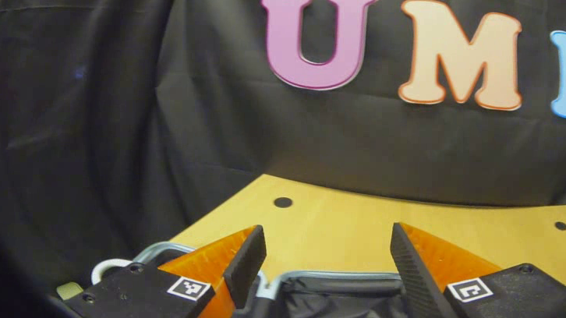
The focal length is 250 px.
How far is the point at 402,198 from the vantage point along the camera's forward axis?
662 mm

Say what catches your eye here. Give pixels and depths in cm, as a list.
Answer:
- wooden table [458, 236]: 46.5 cm

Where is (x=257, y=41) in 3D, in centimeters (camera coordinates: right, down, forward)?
(-8.1, -35.4, 60.7)

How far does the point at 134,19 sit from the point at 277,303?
946mm

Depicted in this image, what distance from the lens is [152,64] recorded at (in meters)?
0.739

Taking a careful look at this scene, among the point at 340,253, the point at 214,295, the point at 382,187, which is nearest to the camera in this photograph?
the point at 214,295

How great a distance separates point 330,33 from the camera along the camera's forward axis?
52.7 cm

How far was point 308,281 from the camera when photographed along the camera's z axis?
361 mm

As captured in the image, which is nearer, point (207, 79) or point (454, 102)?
point (454, 102)

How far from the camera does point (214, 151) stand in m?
0.840

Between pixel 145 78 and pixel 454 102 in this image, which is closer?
pixel 454 102

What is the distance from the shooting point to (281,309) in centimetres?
32.1

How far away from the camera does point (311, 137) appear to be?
0.676 meters

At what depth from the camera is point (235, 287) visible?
3.88 inches

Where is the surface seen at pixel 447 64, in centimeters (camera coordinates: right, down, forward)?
(37.7, -24.3, 44.8)

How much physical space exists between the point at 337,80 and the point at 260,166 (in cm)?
38.4

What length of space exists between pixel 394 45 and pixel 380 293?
1.925 ft

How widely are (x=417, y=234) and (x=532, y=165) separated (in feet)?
2.241
